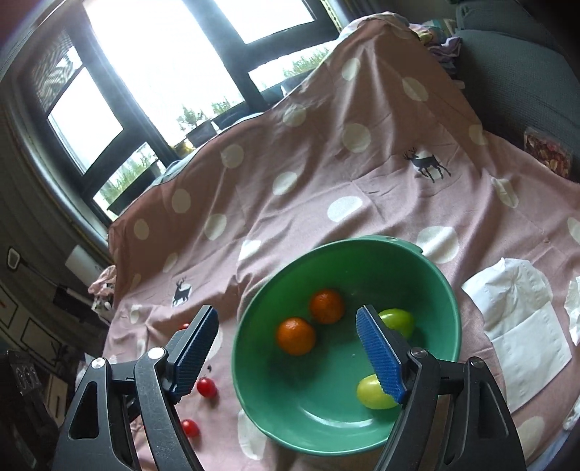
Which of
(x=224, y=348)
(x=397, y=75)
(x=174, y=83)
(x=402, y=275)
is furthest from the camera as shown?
(x=174, y=83)

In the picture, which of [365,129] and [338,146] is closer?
[365,129]

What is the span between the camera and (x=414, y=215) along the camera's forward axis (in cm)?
29.5

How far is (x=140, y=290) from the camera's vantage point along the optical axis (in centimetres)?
56.8

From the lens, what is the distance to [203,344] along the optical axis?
0.301ft

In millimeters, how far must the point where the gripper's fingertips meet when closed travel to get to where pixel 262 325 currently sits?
119

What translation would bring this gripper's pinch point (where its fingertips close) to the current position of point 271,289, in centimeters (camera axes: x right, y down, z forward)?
(-2.1, 0.8, 11.4)

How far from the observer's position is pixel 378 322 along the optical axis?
0.310ft

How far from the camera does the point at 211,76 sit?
35.49 inches

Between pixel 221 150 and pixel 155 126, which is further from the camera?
pixel 155 126

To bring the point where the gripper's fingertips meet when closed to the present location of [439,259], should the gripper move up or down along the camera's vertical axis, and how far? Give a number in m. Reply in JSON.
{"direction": "up", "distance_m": 0.022}

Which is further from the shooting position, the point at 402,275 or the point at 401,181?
the point at 401,181

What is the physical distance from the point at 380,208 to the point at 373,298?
17.3 cm

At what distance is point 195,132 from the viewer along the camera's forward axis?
1.105 m

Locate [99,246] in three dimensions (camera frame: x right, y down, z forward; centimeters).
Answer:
(-110.9, -1.3, 95.4)

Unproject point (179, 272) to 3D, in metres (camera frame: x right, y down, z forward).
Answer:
(-0.279, 0.061, 0.519)

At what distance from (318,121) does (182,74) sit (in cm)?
99.2

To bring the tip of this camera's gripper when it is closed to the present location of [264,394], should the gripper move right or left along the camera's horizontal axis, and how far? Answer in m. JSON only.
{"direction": "left", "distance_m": 0.025}

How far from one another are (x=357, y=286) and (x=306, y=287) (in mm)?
60

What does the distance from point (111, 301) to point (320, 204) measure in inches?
32.39

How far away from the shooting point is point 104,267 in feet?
3.199

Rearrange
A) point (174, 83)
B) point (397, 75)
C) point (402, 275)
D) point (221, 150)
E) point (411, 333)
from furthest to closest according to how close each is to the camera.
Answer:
point (174, 83) > point (221, 150) > point (397, 75) > point (402, 275) > point (411, 333)

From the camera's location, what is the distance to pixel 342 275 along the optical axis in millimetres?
246

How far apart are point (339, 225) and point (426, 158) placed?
0.231m

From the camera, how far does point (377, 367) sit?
8.2 cm

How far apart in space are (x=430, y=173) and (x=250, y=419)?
0.448m

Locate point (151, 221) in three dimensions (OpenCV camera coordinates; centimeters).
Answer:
(-42.9, -8.5, 59.9)
